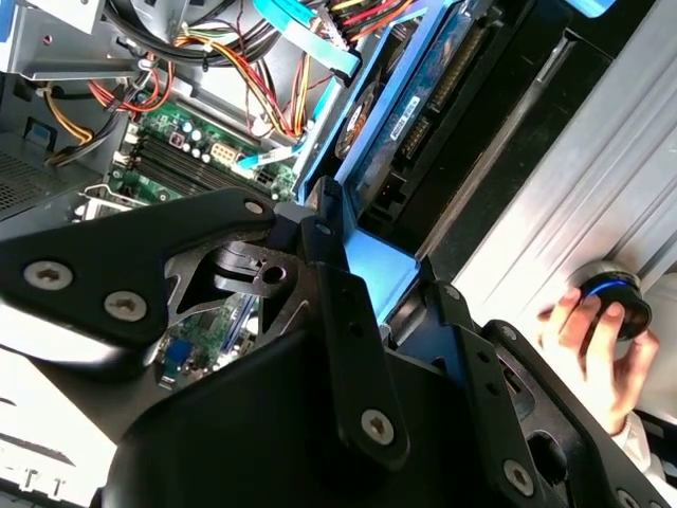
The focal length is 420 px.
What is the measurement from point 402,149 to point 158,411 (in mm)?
107

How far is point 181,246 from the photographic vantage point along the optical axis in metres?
0.085

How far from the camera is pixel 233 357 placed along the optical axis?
450 mm

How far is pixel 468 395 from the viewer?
0.266 ft

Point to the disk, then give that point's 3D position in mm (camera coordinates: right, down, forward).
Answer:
(409, 97), at (24, -50, 135)

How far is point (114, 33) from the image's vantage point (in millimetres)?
281

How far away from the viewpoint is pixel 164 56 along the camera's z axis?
0.283 meters

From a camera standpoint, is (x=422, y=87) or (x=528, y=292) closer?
(x=422, y=87)

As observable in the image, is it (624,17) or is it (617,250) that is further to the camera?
(617,250)

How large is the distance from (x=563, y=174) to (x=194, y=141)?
335mm

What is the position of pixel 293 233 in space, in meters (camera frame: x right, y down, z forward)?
(-0.012, -0.005, 0.116)

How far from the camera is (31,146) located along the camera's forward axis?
370 mm

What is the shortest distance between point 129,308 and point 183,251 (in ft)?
0.068

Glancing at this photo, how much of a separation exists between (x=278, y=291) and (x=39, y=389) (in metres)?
0.059

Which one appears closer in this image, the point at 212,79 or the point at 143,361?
the point at 143,361

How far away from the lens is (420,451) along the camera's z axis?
7.1 centimetres

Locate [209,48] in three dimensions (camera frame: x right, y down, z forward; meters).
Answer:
(-0.090, -0.145, 0.294)

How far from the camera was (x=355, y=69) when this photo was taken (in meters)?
0.180
